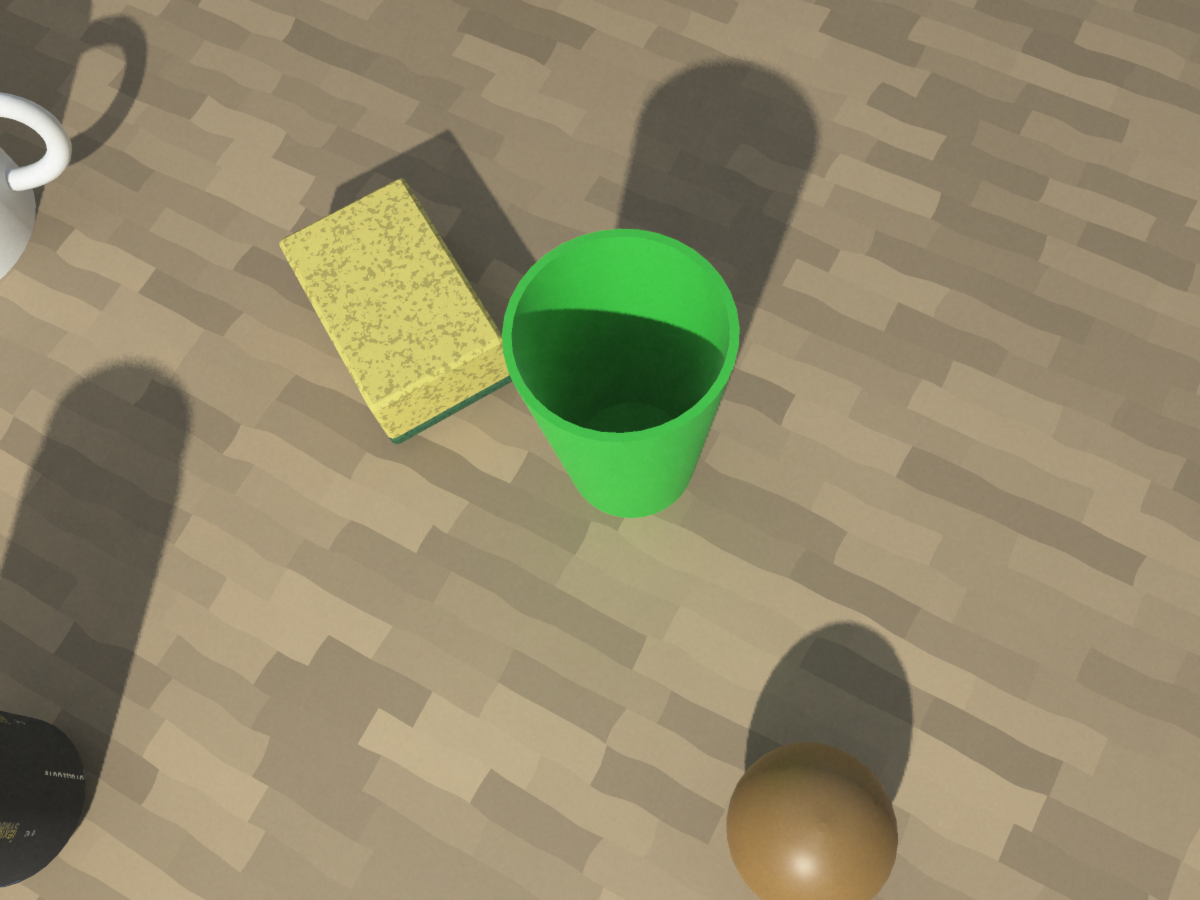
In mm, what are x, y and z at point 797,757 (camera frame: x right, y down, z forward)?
(65, 101, 357)

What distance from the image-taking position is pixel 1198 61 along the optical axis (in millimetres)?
497

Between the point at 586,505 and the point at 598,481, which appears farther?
the point at 586,505

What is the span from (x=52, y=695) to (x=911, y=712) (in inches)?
13.09

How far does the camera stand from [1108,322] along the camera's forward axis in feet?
1.490

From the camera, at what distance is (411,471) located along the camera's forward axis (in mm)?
449

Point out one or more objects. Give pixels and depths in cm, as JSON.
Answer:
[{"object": "sponge", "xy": [398, 310], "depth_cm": 43.2}, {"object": "cup", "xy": [623, 362], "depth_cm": 42.1}]

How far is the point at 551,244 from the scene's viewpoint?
19.04 inches

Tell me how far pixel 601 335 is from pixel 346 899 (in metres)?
0.226

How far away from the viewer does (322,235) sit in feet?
1.464

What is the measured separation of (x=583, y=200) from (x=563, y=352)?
12.4 centimetres

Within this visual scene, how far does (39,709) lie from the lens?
423mm

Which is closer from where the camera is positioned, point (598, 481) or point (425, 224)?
point (598, 481)

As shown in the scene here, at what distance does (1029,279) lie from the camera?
46.3cm

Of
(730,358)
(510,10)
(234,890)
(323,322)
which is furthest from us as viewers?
(510,10)

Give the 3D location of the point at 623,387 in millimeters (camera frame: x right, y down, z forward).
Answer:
(10, -25, 438)

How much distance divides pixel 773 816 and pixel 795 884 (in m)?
0.021

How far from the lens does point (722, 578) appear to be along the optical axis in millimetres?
426
